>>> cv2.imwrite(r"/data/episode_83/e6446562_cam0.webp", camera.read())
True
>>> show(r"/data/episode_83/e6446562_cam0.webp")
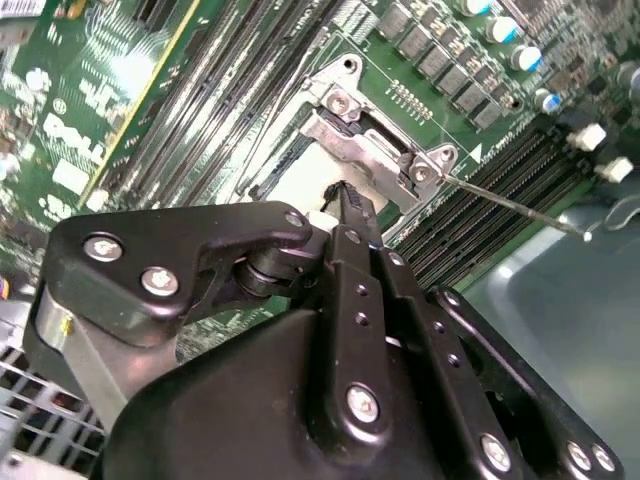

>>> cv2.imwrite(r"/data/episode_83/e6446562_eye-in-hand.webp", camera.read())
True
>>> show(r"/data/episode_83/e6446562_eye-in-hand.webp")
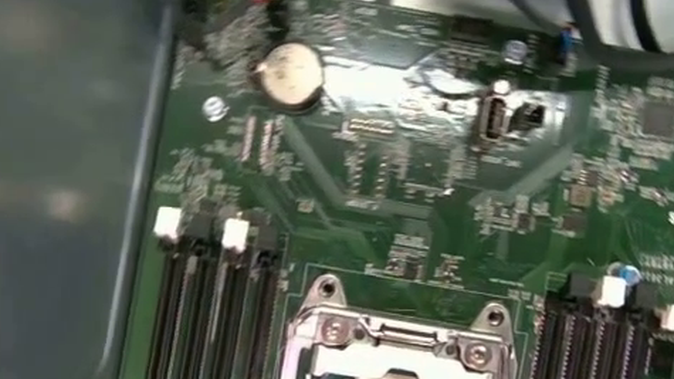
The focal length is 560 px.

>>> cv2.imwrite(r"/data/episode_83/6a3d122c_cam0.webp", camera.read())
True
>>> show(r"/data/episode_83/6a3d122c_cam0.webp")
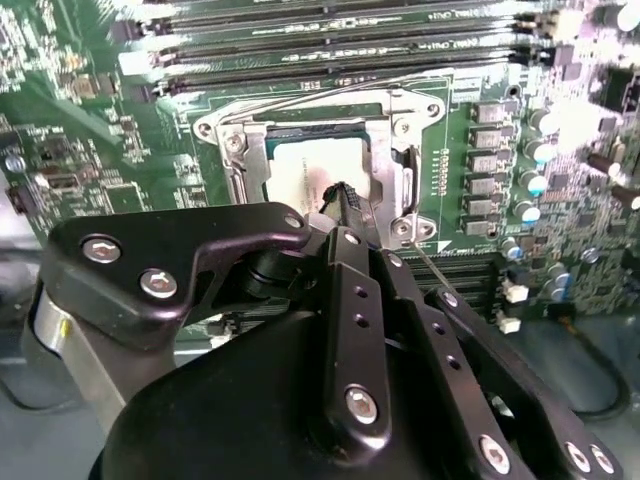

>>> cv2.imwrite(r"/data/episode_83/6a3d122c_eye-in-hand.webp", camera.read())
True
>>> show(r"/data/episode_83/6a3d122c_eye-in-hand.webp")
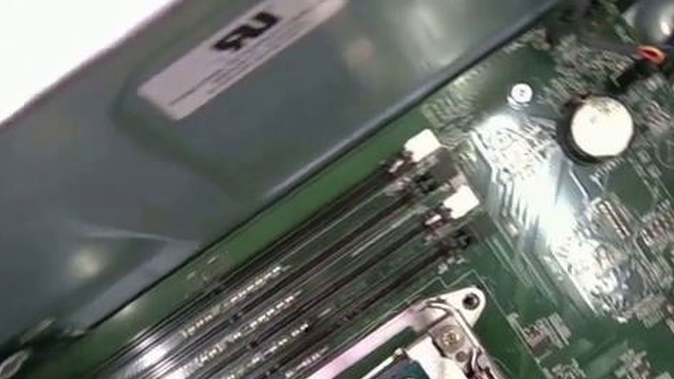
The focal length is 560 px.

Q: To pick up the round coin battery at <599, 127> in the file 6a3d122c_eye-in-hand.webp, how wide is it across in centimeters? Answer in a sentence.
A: To fit around the round coin battery at <599, 127> in the file 6a3d122c_eye-in-hand.webp, the fingers should spread 2.3cm.
